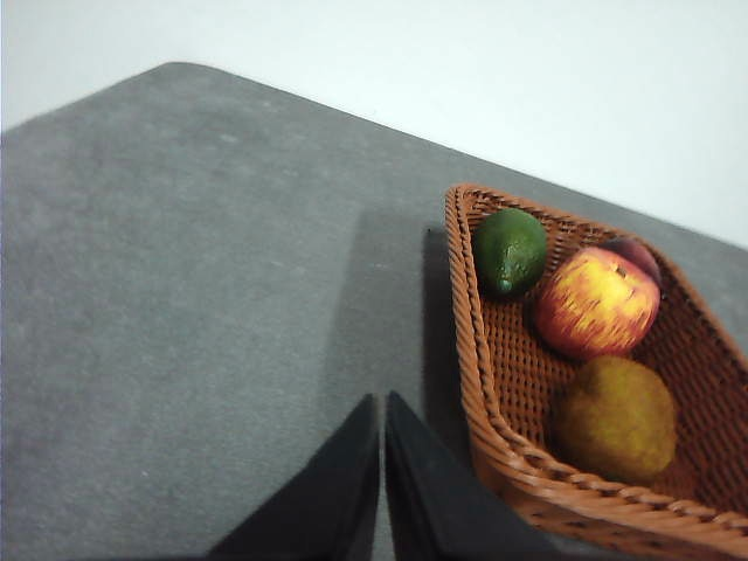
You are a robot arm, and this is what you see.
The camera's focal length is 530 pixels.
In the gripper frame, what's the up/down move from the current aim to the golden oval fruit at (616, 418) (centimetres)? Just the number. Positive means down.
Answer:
8.2
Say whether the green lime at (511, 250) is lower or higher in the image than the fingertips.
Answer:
higher
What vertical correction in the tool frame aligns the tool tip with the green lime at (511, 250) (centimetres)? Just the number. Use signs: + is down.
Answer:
3.8
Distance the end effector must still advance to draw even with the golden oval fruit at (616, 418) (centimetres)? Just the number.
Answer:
11.3
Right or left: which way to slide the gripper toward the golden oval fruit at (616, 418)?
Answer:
right
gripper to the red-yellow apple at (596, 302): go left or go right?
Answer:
right
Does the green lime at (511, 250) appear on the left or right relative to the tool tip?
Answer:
right
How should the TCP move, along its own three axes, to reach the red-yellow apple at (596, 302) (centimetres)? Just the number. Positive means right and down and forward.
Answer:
[12.9, 5.5, 19.5]
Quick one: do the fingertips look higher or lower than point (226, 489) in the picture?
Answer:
higher
